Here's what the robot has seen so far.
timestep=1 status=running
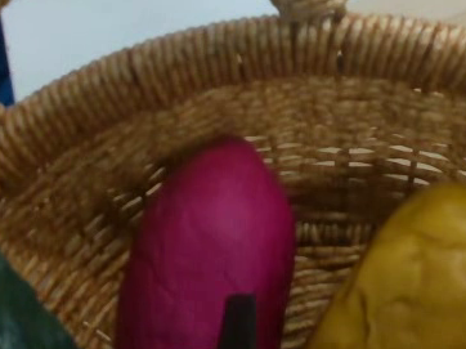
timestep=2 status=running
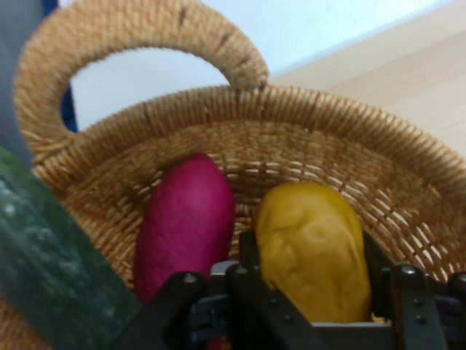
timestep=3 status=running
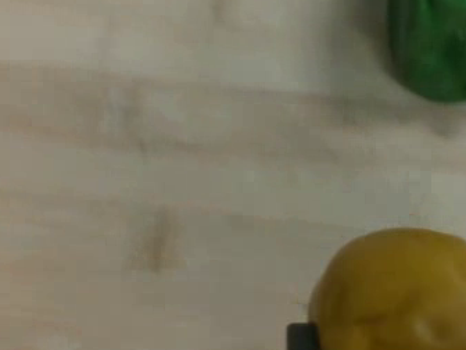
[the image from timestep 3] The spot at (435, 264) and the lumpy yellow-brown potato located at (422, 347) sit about 0.02 m from each other.
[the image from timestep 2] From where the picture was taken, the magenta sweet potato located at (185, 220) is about 0.21 m away.
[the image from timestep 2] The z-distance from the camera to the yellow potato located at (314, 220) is 0.16 m.
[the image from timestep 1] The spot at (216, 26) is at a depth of 0.19 m.
